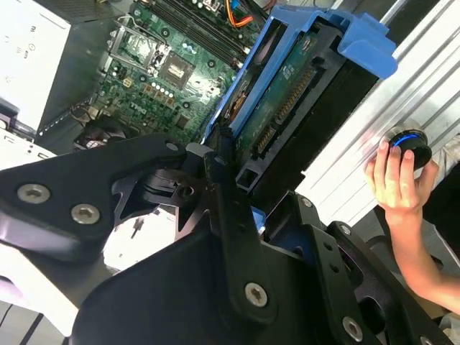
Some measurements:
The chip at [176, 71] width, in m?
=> roughly 0.041 metres
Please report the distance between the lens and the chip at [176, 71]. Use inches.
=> roughly 16.4 inches
